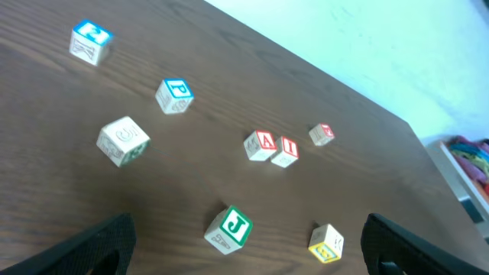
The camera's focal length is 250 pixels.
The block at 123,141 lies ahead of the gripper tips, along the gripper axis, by 12.3 centimetres.
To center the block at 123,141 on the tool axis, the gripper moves 10.8 centimetres left and 2.7 centimetres down.
